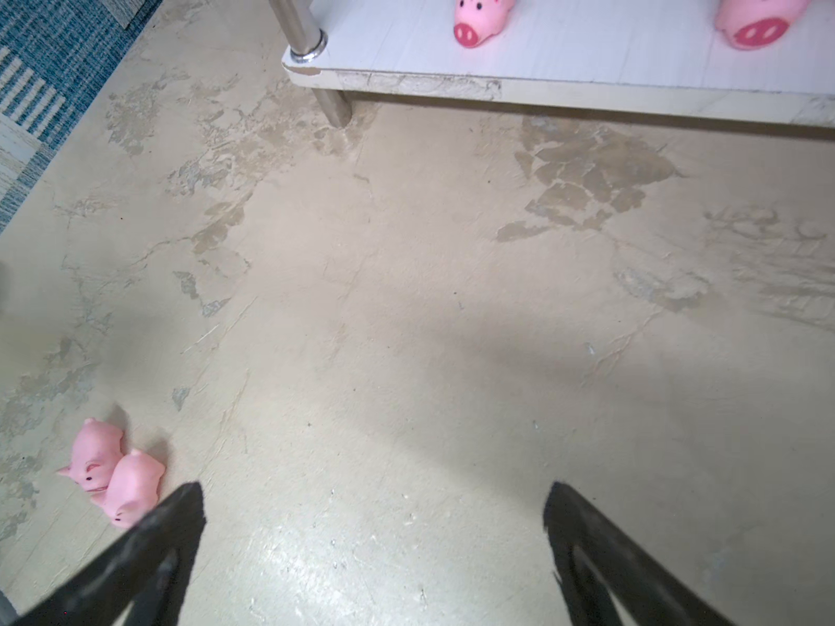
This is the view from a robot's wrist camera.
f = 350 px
- Relative to my fingertips, how far to the side is the small pink plastic pig @ (128, 498) in millimeters? Roughly is fine.
- Left by 163 mm.
- How far forward is the small pink plastic pig @ (128, 498), measured from the fingertips along where the gripper points in millimeters? Roughly is fine.
- About 97 mm.
